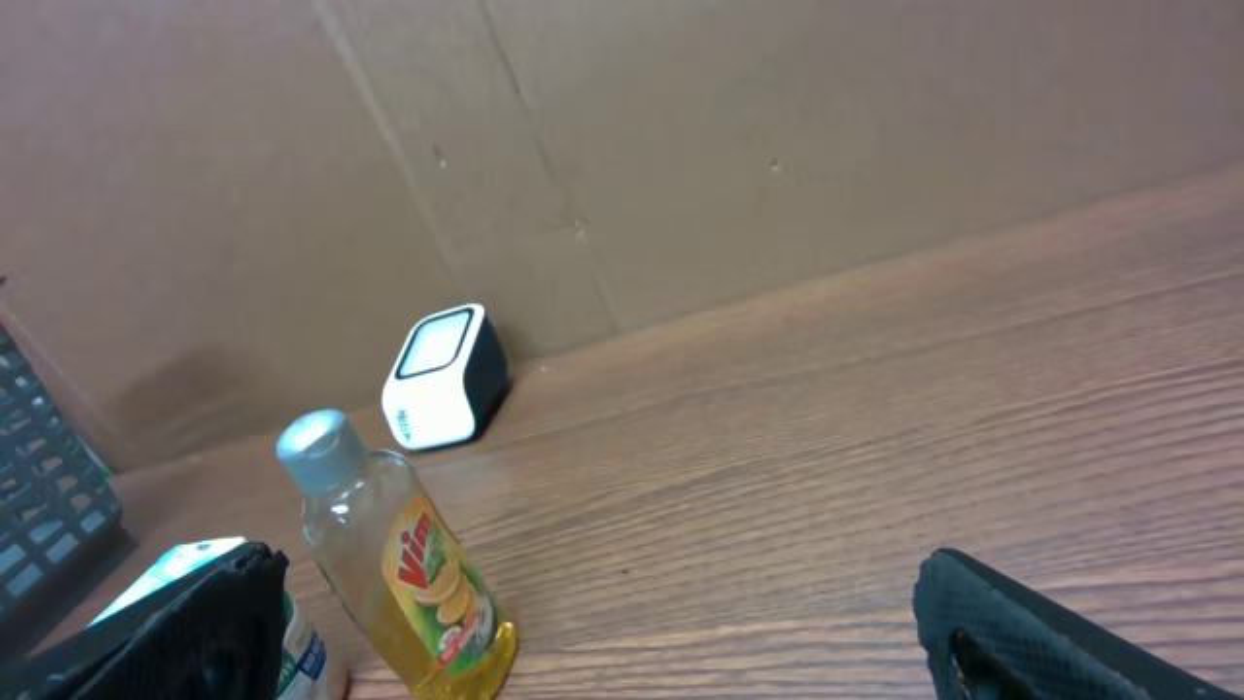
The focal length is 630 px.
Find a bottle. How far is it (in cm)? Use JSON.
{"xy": [385, 551], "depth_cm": 27.7}
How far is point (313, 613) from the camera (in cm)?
43.2
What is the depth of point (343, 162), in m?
0.627
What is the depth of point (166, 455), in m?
0.872
